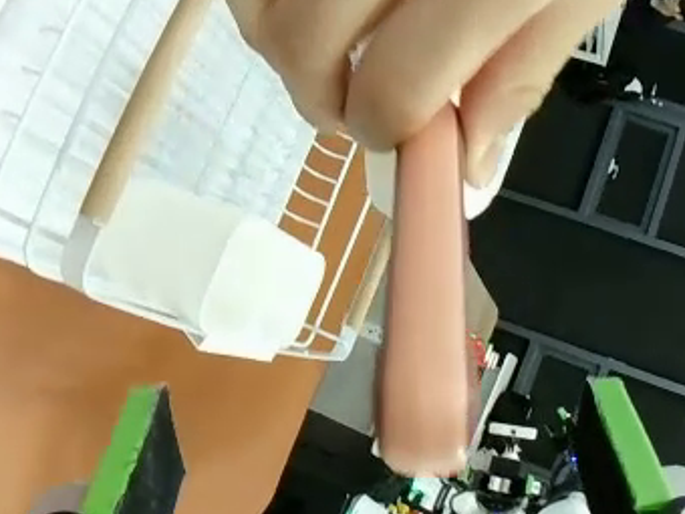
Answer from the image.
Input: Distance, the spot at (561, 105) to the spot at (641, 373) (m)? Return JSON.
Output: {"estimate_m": 1.974}
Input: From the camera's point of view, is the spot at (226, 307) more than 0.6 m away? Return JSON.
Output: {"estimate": false}
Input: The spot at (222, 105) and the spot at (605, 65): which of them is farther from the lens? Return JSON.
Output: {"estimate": "spot at (605, 65)"}
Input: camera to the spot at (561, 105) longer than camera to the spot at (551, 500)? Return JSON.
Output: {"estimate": true}
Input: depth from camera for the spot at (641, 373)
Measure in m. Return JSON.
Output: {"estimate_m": 4.512}
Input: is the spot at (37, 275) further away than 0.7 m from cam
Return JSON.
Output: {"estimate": false}
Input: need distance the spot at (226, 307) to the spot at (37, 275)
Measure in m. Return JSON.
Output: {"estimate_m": 0.149}
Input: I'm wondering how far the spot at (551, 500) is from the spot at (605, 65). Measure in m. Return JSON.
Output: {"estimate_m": 4.299}
